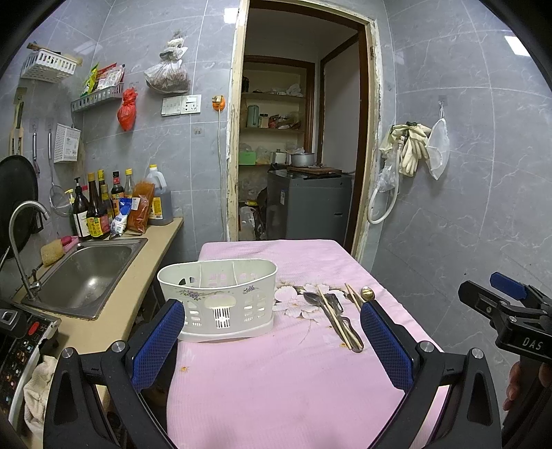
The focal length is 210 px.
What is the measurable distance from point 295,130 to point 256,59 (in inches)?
35.35

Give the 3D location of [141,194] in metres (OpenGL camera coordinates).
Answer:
(-0.526, 0.185, -0.720)

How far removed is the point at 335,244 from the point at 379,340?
673 millimetres

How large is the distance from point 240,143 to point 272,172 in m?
0.667

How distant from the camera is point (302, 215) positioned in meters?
1.413

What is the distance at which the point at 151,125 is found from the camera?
70.3 cm

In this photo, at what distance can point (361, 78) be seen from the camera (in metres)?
0.868

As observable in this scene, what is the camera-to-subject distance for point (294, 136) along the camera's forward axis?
2115 millimetres

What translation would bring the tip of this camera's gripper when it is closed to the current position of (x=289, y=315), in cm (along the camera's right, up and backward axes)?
(3.3, -11.3, -27.5)

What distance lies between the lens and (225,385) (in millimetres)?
253

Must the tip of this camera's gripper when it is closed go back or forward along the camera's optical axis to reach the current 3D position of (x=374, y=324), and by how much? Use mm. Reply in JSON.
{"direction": "back", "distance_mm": 42}

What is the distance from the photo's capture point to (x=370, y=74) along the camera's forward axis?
2.606 ft

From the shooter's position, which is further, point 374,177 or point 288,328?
point 374,177

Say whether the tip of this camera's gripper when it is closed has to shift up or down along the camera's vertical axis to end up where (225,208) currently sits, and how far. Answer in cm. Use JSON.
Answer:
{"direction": "up", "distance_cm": 18.1}

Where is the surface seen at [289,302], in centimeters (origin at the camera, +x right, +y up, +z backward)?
(3.6, -13.3, -44.7)

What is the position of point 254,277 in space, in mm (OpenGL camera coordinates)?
(-31, -64, -368)

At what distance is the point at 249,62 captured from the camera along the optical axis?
1569 mm

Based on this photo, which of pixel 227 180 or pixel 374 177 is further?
pixel 374 177

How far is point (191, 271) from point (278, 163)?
1925 millimetres

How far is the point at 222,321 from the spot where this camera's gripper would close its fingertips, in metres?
0.222

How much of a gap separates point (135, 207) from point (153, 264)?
33.7 cm

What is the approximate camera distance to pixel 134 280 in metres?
0.451

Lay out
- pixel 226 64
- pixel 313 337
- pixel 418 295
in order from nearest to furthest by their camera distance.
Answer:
pixel 313 337 → pixel 226 64 → pixel 418 295

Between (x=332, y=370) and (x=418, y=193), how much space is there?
0.907m

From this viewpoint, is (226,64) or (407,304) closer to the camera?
(226,64)

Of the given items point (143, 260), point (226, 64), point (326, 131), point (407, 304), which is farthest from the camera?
point (326, 131)

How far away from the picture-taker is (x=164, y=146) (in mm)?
757
